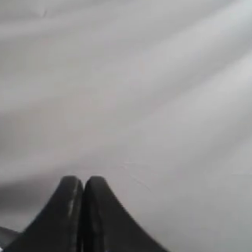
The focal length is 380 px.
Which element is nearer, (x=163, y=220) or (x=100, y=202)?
(x=100, y=202)

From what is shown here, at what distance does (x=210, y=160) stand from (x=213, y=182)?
1.90 inches

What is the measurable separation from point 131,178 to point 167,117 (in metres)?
0.176

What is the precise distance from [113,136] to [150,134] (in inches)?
3.55

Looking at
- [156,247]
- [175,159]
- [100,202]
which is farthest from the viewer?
[175,159]

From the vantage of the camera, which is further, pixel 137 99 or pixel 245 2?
pixel 137 99

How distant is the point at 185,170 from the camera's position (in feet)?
2.962

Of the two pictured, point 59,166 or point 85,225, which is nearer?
point 85,225

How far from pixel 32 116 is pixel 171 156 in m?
0.351

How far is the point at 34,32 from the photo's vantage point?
92.5cm

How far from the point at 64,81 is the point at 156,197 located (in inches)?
13.98

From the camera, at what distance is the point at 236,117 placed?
0.852m

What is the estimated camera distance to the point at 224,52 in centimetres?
85.7

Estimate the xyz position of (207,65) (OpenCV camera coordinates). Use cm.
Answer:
(17.5, -13.3, 87.1)

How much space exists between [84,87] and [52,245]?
862 millimetres

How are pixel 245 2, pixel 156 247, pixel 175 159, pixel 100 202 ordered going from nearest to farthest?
pixel 156 247 → pixel 100 202 → pixel 245 2 → pixel 175 159

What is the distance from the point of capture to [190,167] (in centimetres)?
89.7

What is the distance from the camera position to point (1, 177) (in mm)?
977

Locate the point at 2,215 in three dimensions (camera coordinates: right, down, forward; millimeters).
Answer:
(-327, 237, 1004)

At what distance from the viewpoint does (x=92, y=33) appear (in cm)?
92.4

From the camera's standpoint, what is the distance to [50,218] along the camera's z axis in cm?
8.8

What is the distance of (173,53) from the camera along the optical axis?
2.907 ft

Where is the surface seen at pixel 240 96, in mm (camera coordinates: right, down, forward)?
(235, -62, 845)
